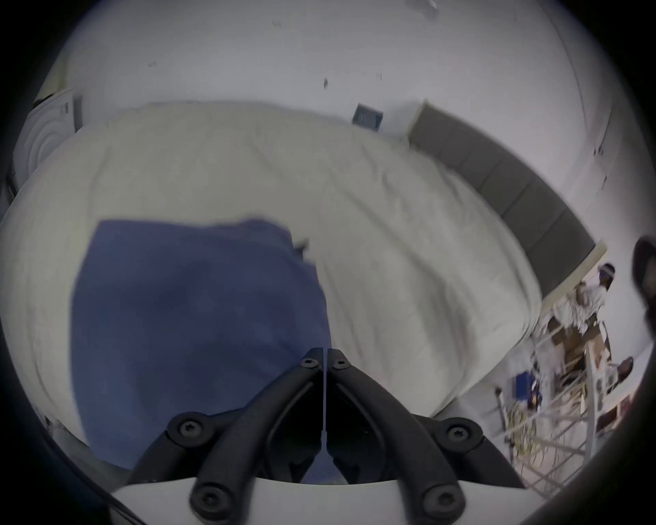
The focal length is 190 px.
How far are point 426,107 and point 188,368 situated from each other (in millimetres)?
1397

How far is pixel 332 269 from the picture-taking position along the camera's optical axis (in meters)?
0.204

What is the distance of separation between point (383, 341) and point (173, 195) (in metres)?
0.291

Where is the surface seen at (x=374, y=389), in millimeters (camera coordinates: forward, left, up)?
(65, -18, -50)

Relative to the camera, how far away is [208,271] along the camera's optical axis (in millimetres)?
143

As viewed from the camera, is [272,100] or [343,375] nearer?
[343,375]

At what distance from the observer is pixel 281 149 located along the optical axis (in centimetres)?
33.1

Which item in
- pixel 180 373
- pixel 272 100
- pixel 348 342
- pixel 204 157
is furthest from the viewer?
pixel 272 100

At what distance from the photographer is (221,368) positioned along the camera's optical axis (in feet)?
0.374

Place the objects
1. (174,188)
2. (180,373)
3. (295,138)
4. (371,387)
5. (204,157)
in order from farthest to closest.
1. (295,138)
2. (204,157)
3. (174,188)
4. (180,373)
5. (371,387)

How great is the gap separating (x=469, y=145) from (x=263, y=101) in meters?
1.006

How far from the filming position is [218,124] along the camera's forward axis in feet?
1.130

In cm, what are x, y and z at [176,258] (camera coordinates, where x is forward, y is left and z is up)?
(13.6, 13.2, 0.4)

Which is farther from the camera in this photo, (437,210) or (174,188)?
(437,210)

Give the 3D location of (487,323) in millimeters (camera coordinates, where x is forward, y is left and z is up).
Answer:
(256, -277, -104)

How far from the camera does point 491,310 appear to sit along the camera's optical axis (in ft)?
0.924

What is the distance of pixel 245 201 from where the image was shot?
215 millimetres

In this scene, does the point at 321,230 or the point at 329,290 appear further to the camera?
the point at 321,230

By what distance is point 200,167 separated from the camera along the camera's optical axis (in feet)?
0.738

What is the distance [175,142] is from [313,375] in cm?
43.1

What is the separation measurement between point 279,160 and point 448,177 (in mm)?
717

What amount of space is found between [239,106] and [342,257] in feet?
2.415

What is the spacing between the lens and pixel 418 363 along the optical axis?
0.570 feet
